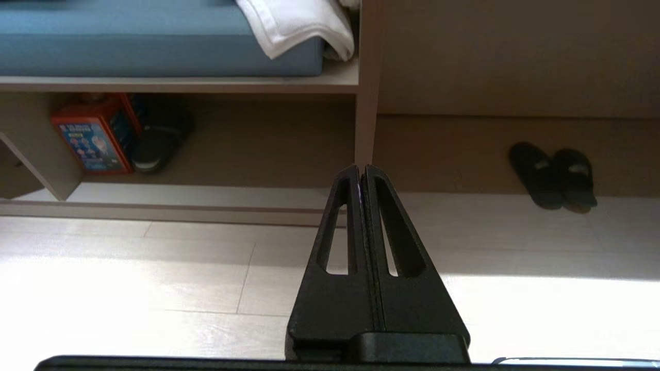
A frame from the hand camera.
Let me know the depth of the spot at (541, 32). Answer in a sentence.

It's 1025 millimeters away.

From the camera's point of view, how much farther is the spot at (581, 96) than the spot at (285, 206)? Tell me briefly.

Looks like 280 millimeters.

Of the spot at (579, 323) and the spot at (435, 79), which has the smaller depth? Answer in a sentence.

It looks like the spot at (579, 323) is nearer.

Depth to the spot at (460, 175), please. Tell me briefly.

Depth: 1045 millimeters.

